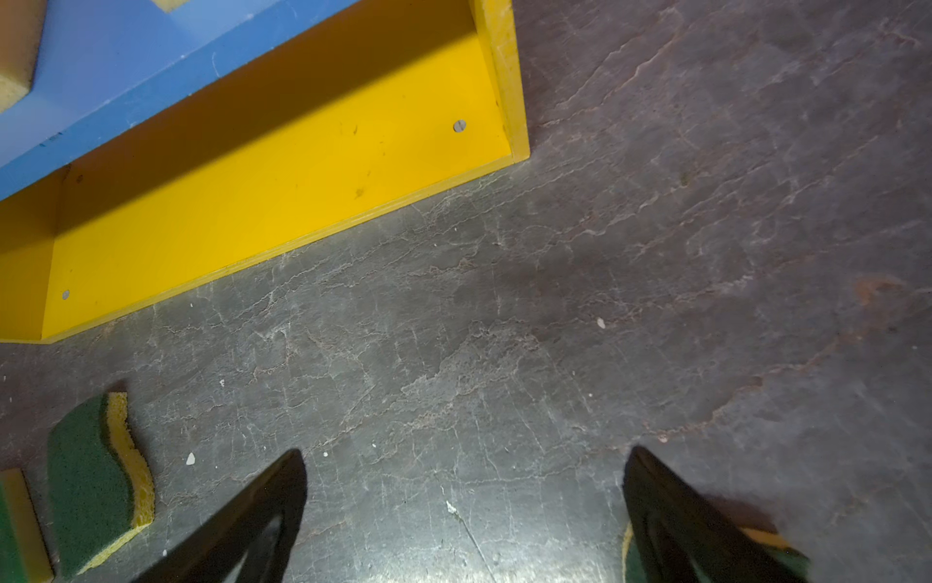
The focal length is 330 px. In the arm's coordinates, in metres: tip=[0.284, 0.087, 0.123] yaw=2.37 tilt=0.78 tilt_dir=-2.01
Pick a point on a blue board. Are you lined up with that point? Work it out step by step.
Blue board: pixel (127, 57)
Spot straight below the gripper: (518, 424)
Offset right in the image ~ -0.133 m
Offset up in the image ~ 0.143 m
Image right, in the arm's axes = (cos(yaw), sin(yaw)) = (cos(2.37), sin(2.37)) = (-0.717, 0.697)
Image up, in the arm's axes = (-sin(yaw), cos(yaw)) = (-0.697, -0.717)
Move = offset right * image right + offset up * image up = -0.133 * (-0.717, 0.697) + 0.143 * (-0.697, -0.717) = (-0.004, -0.195) m
Goal = tip + move = (0.284, 0.087) + (-0.004, -0.195) = (0.280, -0.108) m
Distance to move = sqrt((-0.004)**2 + (-0.195)**2) = 0.195 m
Lined up (within 0.02 m)? 0.195 >= 0.02, so no
